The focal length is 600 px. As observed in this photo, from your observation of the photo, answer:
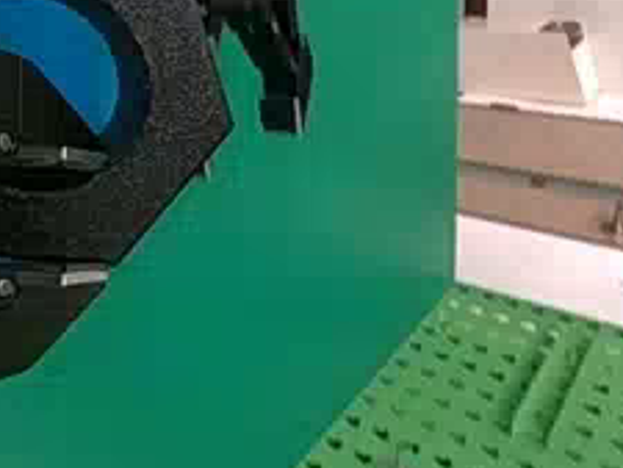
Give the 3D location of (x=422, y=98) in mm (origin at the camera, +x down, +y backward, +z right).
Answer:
(-217, -940, 177)

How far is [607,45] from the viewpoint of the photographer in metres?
2.419

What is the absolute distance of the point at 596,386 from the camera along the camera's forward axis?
907mm

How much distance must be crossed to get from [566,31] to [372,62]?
6.466ft

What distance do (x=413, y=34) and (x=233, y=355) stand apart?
535mm

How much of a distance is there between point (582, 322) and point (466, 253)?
47.7cm

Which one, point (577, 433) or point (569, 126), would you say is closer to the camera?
point (577, 433)

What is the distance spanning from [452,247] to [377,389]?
13.28 inches

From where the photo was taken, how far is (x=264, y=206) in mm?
682

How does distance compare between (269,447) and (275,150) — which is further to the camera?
(269,447)

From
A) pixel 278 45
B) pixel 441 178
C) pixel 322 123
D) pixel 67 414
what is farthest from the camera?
pixel 441 178

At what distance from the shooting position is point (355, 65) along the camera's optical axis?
2.544ft

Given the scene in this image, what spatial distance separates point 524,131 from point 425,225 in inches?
53.70

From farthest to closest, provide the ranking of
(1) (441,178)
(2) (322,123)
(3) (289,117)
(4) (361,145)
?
(1) (441,178), (4) (361,145), (2) (322,123), (3) (289,117)

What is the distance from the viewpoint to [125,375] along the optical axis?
57.1cm

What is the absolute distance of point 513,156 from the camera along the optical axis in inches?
79.21

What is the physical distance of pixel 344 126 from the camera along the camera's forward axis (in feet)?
2.566

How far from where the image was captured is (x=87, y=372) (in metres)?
0.534

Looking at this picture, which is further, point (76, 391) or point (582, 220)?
point (582, 220)

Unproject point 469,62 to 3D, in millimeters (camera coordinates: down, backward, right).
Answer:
(-787, -2677, 724)

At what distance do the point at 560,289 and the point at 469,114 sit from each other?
1.262 metres

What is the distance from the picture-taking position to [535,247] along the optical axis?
149.5cm

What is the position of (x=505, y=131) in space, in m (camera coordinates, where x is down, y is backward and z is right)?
(-0.389, -2.216, 0.735)
